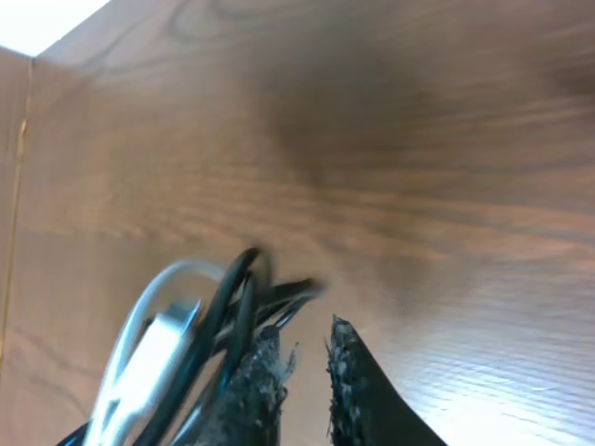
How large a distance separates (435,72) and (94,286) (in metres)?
0.50

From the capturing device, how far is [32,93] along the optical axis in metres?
0.79

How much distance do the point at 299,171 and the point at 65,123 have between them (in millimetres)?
530

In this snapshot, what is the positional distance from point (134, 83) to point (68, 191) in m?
0.23

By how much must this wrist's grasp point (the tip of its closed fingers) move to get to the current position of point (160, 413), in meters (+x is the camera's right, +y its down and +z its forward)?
(-0.053, 0.040, 0.061)

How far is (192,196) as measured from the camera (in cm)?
41.5

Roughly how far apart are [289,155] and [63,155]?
49.9 centimetres

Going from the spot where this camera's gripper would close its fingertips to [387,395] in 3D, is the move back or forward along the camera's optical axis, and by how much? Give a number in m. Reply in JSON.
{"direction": "back", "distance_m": 0.033}

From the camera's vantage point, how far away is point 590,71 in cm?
20.6

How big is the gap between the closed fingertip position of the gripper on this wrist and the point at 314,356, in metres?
0.22

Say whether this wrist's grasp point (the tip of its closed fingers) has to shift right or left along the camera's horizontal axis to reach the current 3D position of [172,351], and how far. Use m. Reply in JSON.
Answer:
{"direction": "left", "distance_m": 0.047}

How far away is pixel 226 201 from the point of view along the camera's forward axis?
381mm

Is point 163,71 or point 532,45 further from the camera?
point 163,71

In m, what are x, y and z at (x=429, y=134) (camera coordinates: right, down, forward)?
(0.085, -0.057, 0.258)

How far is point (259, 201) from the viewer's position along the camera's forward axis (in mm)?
352

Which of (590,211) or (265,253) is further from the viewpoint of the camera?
(265,253)

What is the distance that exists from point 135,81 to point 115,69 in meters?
0.07

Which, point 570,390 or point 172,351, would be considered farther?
point 570,390

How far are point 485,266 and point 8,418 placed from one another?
34.44 inches

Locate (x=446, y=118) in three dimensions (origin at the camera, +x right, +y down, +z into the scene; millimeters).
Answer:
(94, -66, 252)

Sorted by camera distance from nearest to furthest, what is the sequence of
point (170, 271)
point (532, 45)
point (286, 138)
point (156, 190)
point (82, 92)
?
point (532, 45) → point (286, 138) → point (170, 271) → point (156, 190) → point (82, 92)

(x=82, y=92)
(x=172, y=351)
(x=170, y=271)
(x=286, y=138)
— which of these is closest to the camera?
(x=172, y=351)

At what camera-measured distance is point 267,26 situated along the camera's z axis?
0.36 meters

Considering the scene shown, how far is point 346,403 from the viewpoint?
0.06 metres

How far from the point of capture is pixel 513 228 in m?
0.22

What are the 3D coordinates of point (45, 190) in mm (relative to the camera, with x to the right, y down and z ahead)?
(-443, -58, 698)

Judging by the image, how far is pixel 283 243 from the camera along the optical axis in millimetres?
331
